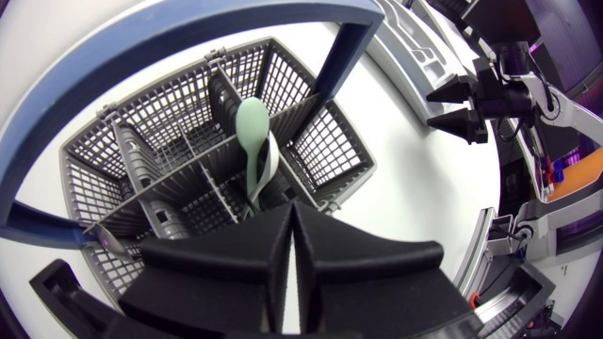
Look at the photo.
<question>What's the depth of the basket at (141, 154) in this frame? Roughly is fine.</question>
<answer>0.15 metres</answer>
<question>hey which is further back, the spoon at (252, 127) or pixel (207, 63)</question>
<answer>Pixel (207, 63)</answer>
<question>Quick sanity check: pixel (211, 123) more than 0.099 metres out from the camera? Return a boolean.</question>
<answer>True</answer>
<question>How far away does pixel (410, 196) sit from the point where this was shot? Roughly is fine.</question>
<answer>0.30 metres</answer>
<question>Pixel (378, 85) is less than 0.5 metres from camera, true? Return a boolean.</question>
<answer>True</answer>
<question>How far off is the basket at (141, 154) from the spoon at (252, 127)? Roughly is fine.</question>
<answer>0.10 metres</answer>
<question>Depth reading at pixel (267, 154)? Roughly is fine.</question>
<answer>0.15 metres</answer>
